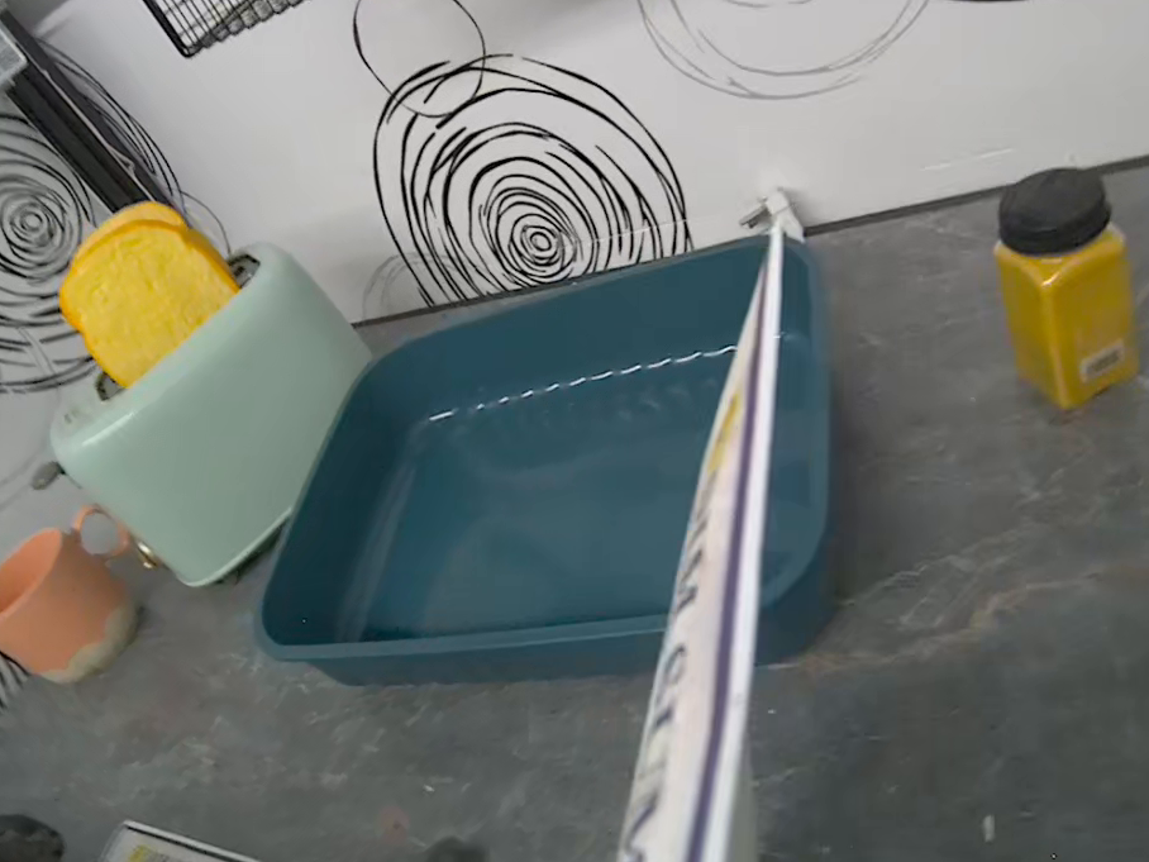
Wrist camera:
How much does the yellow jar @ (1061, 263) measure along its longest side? about 10.9 cm
